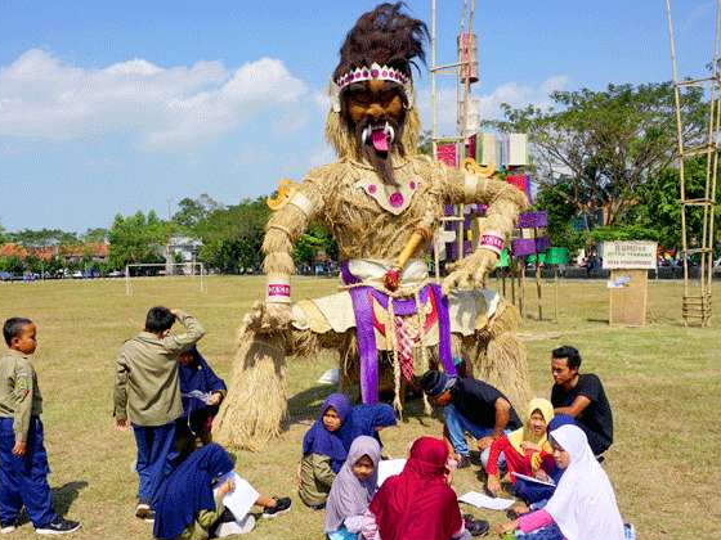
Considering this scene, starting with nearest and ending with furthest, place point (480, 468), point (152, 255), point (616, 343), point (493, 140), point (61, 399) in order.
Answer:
1. point (480, 468)
2. point (61, 399)
3. point (493, 140)
4. point (616, 343)
5. point (152, 255)

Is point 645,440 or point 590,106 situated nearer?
point 645,440

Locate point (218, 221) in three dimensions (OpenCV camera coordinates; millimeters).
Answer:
(-14020, -4759, 64730)

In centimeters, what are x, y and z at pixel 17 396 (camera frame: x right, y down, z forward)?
(-218, 81, 409)

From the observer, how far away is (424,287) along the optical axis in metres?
6.03

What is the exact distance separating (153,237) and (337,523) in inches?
3016

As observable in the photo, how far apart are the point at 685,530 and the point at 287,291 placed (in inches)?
130

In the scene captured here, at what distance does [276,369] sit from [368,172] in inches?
76.9

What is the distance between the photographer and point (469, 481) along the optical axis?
5170mm

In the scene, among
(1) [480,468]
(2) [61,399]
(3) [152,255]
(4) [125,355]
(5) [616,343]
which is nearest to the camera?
(4) [125,355]

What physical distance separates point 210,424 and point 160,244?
76.1 meters

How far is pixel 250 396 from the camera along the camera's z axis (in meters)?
5.80

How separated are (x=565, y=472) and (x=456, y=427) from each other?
2.09m

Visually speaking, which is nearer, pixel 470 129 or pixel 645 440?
pixel 645 440

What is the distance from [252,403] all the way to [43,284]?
170ft

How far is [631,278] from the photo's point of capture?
45.9ft

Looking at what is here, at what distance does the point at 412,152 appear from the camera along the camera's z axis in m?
6.46

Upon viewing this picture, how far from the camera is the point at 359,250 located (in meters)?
6.15

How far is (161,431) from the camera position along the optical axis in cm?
455

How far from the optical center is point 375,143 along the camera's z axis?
6.05 m

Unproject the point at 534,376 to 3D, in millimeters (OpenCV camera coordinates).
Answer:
(2275, 1392, 8938)

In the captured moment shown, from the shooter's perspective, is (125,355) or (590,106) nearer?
(125,355)

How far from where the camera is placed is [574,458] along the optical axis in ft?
11.7
